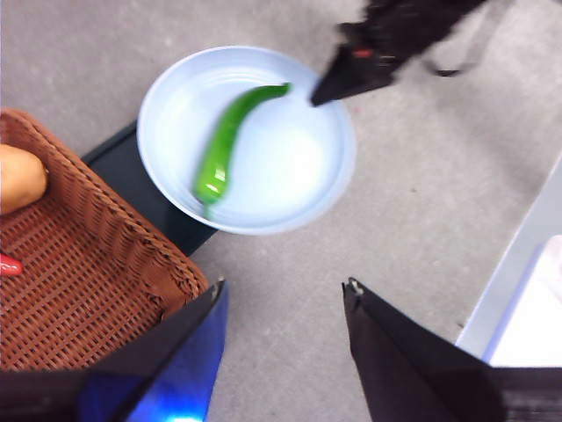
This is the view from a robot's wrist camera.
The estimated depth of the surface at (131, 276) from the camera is 38 cm.
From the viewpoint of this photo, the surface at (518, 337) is 43 cm away.
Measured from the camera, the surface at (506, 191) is 51 cm away.
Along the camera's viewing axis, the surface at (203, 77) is 41 cm out.
